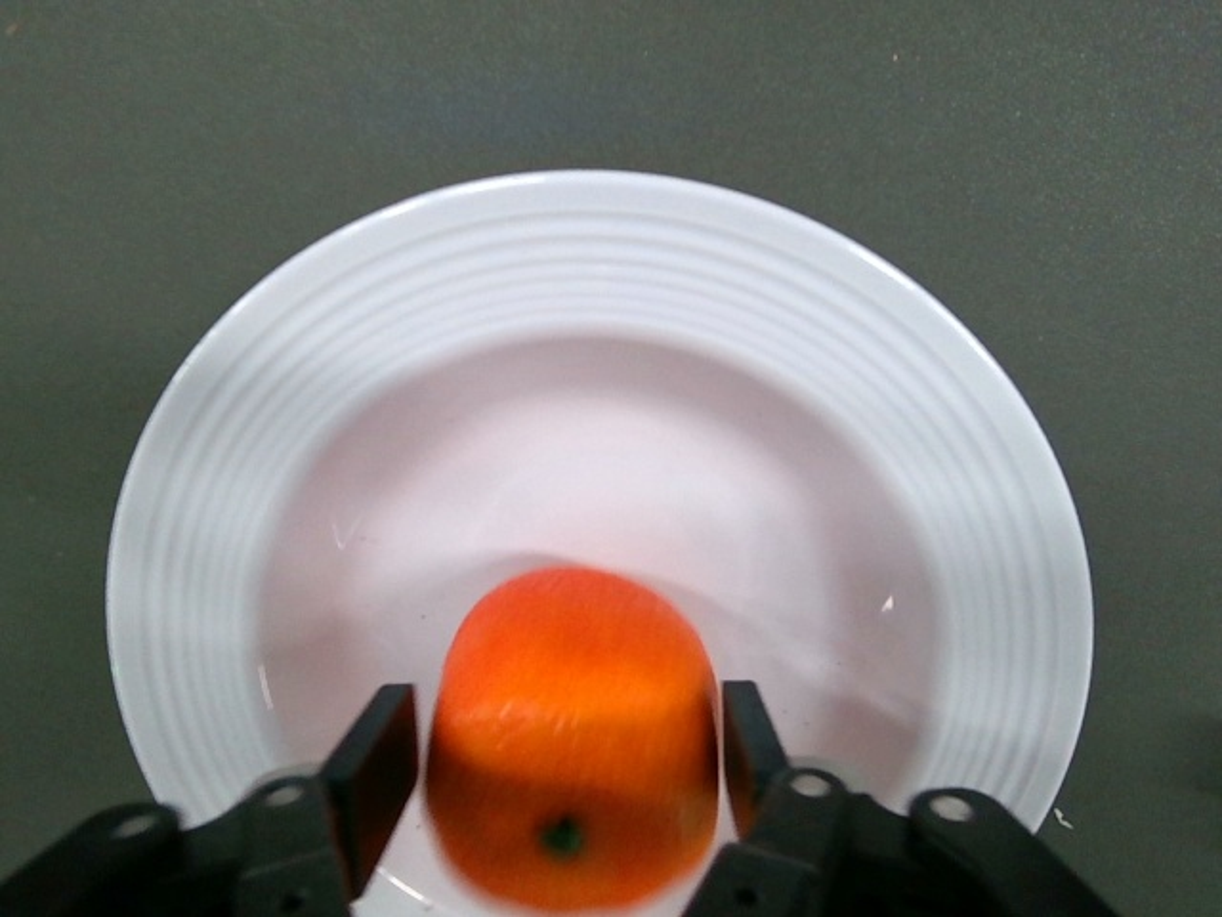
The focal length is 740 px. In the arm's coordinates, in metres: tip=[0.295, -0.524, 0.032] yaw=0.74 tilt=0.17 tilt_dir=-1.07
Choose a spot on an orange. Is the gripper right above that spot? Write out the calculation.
Orange: at (575, 734)
Where the gripper would land: (570, 746)
Error right in the picture ≈ 0.005 m
Error up in the picture ≈ 0.021 m
Picture right, in the arm's axes = (cos(yaw), sin(yaw)) = (cos(0.74), sin(0.74)) = (0.738, 0.674)
Picture up, in the arm's axes = (-sin(yaw), cos(yaw)) = (-0.674, 0.738)
Move = error right × picture right + error up × picture up = 0.005 × (0.738, 0.674) + 0.021 × (-0.674, 0.738) = (-0.010, 0.019) m
Target = tip + move = (0.295, -0.524) + (-0.010, 0.019) = (0.285, -0.505) m
Length of the move = √((-0.010)² + 0.019²) = 0.021 m
Lined up (within 0.02 m)? 0.021 ≥ 0.02, so no
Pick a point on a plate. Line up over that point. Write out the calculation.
Plate: at (575, 287)
Where the gripper would land: (570, 746)
Error right in the picture ≈ 0.003 m
Error up in the picture ≈ 0.099 m
Picture right, in the arm's axes = (cos(yaw), sin(yaw)) = (cos(0.74), sin(0.74)) = (0.738, 0.674)
Picture up, in the arm's axes = (-sin(yaw), cos(yaw)) = (-0.674, 0.738)
Move = error right × picture right + error up × picture up = 0.003 × (0.738, 0.674) + 0.099 × (-0.674, 0.738) = (-0.065, 0.075) m
Target = tip + move = (0.295, -0.524) + (-0.065, 0.075) = (0.230, -0.449) m
Length of the move = √((-0.065)² + 0.075²) = 0.099 m
Lined up to begin with (within 0.02 m)? 0.099 ≥ 0.02, so no
